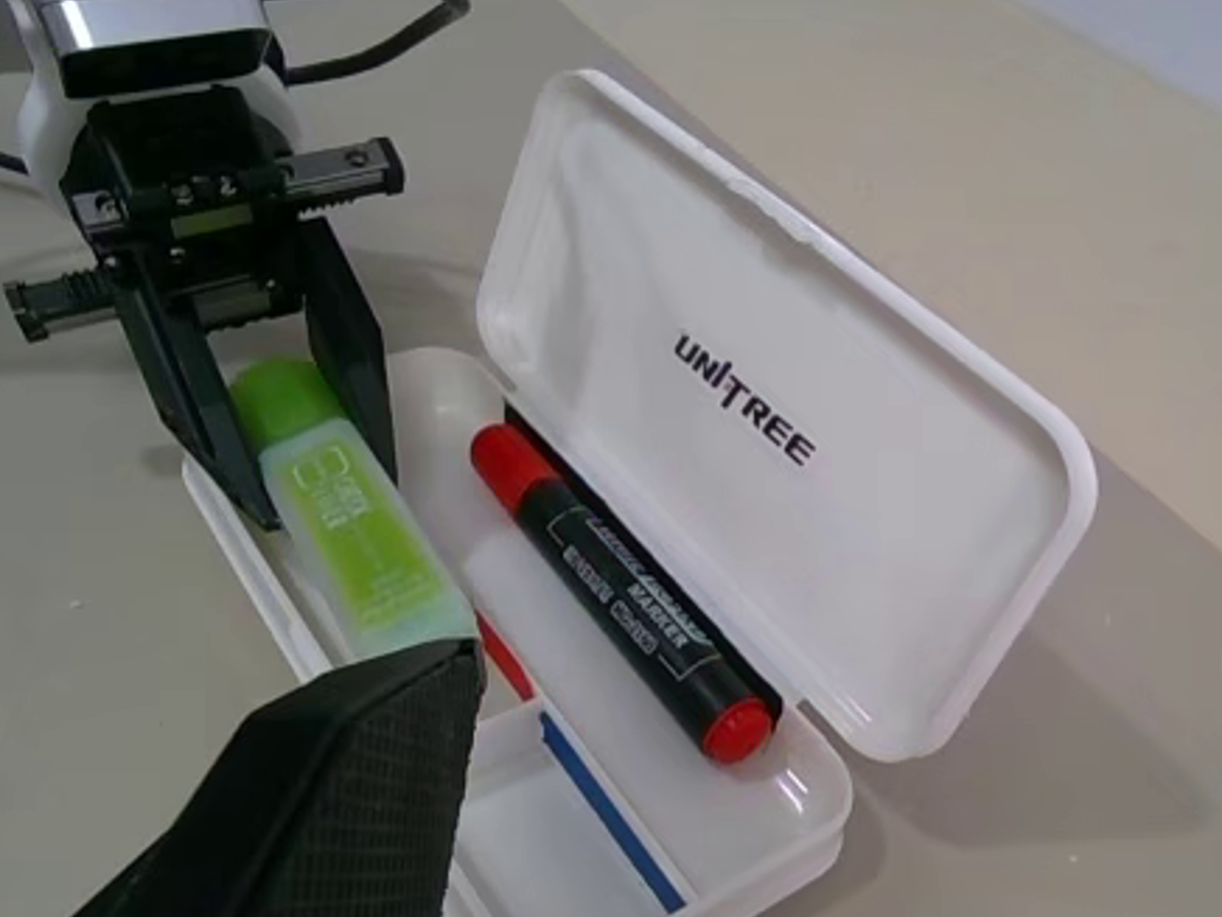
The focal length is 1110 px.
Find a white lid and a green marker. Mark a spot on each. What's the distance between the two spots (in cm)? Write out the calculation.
White lid: pixel (839, 475), depth ≈ 26.5 cm
Green marker: pixel (368, 556), depth ≈ 27.0 cm
Gap in the image plane ≈ 11.6 cm
Depth gap = 27.0 - 26.5 = 0.5 cm
Straight-line distance = √(gap in the image plane² + depth gap²) = √(11.6² + 0.5²) = 11.6 cm
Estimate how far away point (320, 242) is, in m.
0.30
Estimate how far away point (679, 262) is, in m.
0.29
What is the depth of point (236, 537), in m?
0.28
